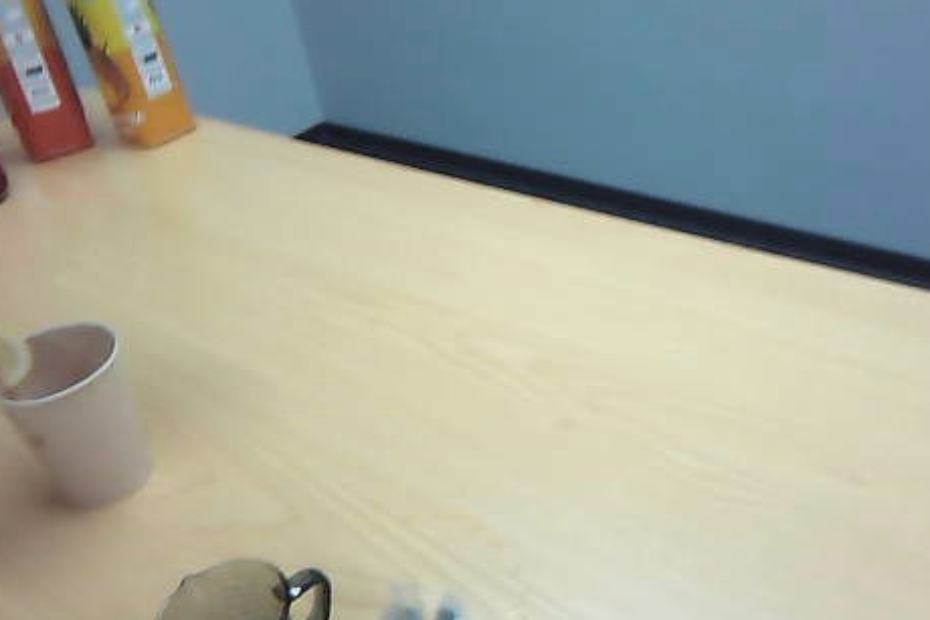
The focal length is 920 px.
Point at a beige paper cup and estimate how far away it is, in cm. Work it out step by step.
Pixel: (73, 408)
Edge pixels: (32, 336), (137, 487)
Size in the image = √((137 − 32)² + (487 − 336)²) = 184 px
Real size ≈ 10.8 cm
Distance = focal length × real size ÷ size in the image = 920 × 10.8 ÷ 184 = 54.0 cm
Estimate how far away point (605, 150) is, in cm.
220.8
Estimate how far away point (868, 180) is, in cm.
183.2
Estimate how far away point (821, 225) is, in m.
1.958
